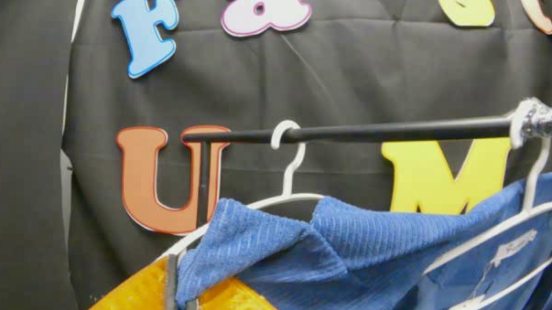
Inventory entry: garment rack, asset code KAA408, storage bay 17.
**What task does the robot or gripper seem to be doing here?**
It seems to be handling clothes on hangers at a rail.

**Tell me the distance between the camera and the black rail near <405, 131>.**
9.1 inches.

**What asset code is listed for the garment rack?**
The garment rack's asset code is KAA408.

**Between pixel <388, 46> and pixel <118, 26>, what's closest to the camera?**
Pixel <388, 46>.

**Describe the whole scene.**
A blue ribbed garment hangs on a white hanger near a dark horizontal bar, with another white hanger at the right. Behind it is a black cloth backdrop decorated with large colourful cut-out letters. Something orange-yellow shows at the bottom, partly behind the blue fabric.

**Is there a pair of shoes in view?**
No, no shoes are visible.

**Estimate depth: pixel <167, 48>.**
25.6 inches.

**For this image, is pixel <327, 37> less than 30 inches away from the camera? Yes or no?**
Yes.

